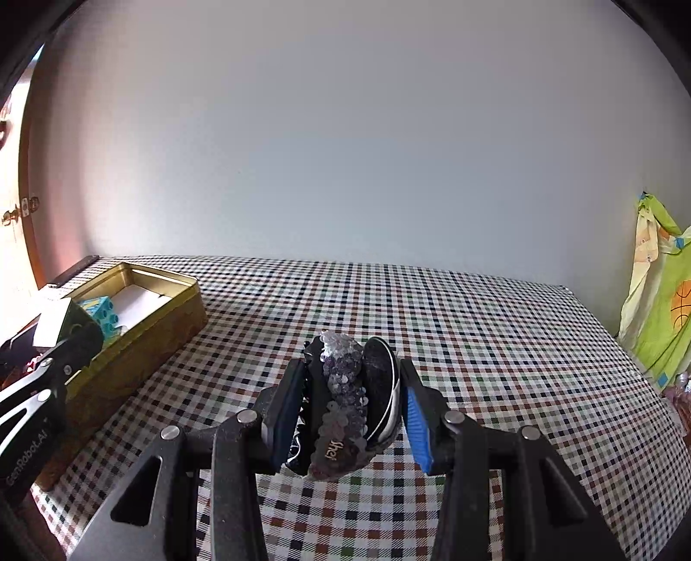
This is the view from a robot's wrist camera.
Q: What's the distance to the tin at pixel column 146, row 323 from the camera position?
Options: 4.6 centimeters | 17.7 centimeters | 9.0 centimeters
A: 17.7 centimeters
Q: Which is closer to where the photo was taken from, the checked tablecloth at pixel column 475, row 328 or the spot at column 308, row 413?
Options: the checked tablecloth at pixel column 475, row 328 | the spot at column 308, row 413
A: the spot at column 308, row 413
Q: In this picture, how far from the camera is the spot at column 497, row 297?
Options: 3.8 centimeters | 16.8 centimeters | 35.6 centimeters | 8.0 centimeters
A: 35.6 centimeters
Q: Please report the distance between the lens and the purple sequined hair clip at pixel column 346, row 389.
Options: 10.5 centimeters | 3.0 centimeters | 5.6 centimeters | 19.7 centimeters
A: 10.5 centimeters
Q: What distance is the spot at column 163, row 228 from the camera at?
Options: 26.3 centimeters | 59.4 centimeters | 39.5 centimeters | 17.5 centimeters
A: 39.5 centimeters
